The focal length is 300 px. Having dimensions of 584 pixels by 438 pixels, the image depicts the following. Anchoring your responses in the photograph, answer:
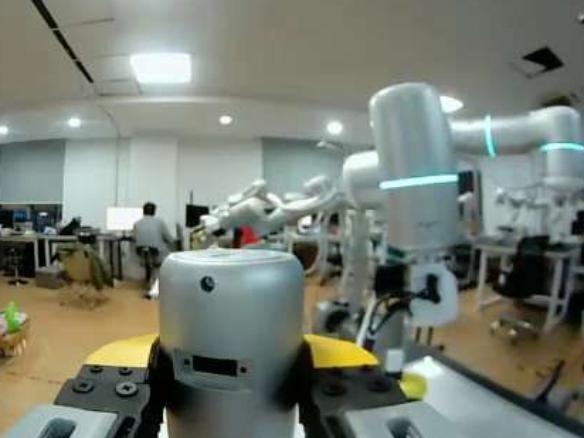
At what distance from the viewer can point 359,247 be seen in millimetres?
2229

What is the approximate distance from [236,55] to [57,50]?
1.76 meters

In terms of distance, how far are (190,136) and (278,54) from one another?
2.44 m

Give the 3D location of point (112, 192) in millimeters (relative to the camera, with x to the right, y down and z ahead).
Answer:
(-2813, -420, 4131)

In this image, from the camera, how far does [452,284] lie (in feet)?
1.06

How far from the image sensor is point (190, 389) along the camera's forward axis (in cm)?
7.5

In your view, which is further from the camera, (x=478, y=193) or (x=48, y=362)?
(x=478, y=193)

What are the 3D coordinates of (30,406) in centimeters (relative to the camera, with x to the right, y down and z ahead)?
(-137.3, 109.6, 93.5)

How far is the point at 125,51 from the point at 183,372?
3026 mm

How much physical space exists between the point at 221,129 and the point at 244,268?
4903mm

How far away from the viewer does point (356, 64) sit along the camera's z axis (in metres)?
2.85

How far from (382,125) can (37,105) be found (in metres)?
4.32

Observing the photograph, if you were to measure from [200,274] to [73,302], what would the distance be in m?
3.87

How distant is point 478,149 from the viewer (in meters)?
0.63

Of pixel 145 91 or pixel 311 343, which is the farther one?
pixel 145 91

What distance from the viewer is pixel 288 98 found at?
3.77 meters

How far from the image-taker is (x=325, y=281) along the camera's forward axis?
190.07 inches

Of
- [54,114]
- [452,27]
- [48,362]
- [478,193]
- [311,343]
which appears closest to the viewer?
[311,343]

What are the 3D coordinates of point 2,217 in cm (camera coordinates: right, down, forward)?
(-478.6, 2.6, 327.5)

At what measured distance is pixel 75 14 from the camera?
4.657 ft

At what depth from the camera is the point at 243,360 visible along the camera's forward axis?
0.250 ft

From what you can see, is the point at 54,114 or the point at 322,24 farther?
the point at 54,114

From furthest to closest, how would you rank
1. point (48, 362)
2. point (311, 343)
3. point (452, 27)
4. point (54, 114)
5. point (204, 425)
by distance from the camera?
point (54, 114) → point (452, 27) → point (48, 362) → point (311, 343) → point (204, 425)
